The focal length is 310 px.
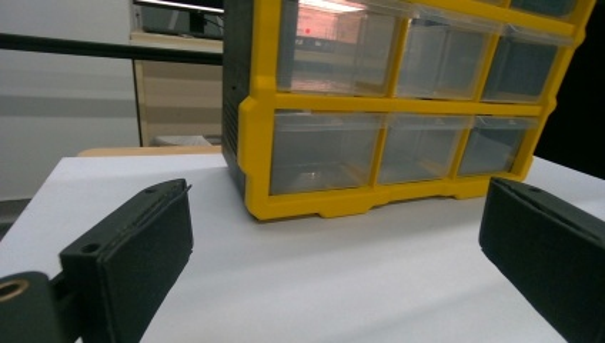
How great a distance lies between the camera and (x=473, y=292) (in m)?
0.236

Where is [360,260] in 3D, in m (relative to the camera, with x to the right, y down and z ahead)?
(0.048, 0.074, 0.258)

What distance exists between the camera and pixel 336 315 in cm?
20.2

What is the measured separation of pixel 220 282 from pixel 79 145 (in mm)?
1317

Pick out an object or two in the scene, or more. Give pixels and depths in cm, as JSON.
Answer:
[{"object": "cabinet", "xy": [400, 107], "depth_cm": 30.2}]

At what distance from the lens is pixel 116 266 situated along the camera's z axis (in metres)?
0.060

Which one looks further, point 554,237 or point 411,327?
point 411,327

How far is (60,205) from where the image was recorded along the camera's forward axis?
0.285m

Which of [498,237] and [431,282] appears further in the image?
[431,282]

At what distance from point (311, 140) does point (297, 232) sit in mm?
85

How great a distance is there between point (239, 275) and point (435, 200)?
0.864 feet

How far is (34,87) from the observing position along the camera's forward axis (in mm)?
1100

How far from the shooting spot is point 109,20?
109.1cm

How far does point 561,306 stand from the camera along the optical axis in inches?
2.76

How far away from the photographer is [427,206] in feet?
1.185

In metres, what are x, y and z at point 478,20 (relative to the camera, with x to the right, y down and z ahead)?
(0.172, -0.148, 0.300)

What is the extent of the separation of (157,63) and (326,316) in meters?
1.318

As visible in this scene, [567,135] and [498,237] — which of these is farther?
[567,135]
